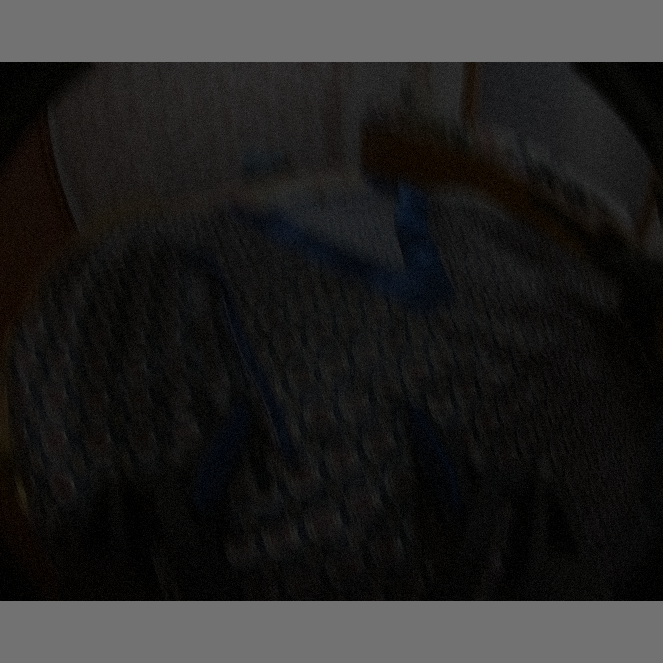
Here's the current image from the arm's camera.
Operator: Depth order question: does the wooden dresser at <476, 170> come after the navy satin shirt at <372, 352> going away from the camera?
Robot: yes
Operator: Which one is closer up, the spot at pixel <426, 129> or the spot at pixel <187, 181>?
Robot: the spot at pixel <426, 129>
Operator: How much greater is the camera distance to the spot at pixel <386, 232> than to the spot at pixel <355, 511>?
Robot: 14.4 cm
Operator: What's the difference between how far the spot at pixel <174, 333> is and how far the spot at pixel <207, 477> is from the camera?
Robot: 7.1 cm
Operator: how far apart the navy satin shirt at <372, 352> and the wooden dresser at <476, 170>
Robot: 153.8 cm
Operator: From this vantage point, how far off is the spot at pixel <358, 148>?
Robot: 179.0 cm
